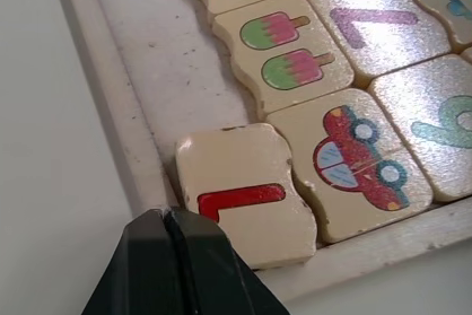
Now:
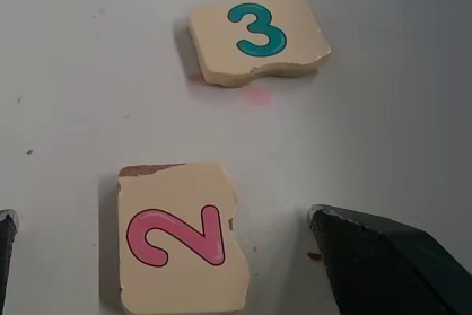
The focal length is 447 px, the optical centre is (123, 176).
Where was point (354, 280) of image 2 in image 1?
on the gripper
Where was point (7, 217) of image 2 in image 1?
on the gripper
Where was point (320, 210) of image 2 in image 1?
on the gripper
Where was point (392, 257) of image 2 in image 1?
on the gripper
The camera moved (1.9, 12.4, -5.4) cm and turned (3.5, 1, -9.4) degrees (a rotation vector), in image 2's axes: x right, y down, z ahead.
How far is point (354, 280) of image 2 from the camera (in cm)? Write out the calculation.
Match in image 1: it moves with the camera, so can't triangulate
Depth ~ 8.4 cm
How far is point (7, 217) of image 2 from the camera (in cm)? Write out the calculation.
Match in image 1: it moves with the camera, so can't triangulate
Depth ~ 9.8 cm
